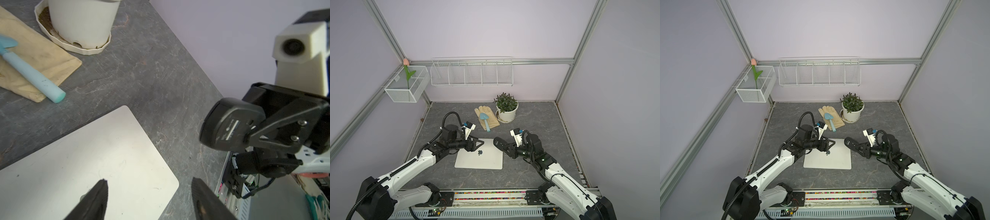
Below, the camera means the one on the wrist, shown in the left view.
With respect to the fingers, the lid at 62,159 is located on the left.
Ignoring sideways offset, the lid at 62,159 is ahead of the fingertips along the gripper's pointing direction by 9.0 centimeters.
